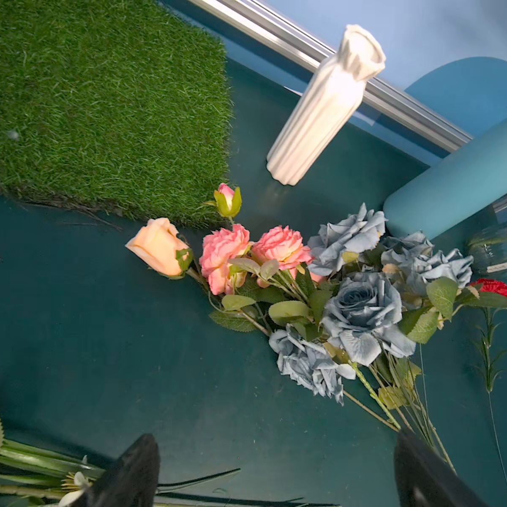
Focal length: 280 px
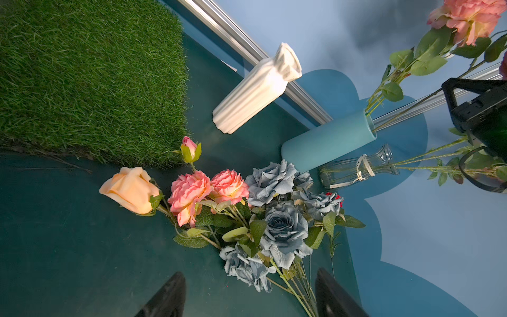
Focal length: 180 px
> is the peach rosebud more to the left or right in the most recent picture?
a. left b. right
a.
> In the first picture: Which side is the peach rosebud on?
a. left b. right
a.
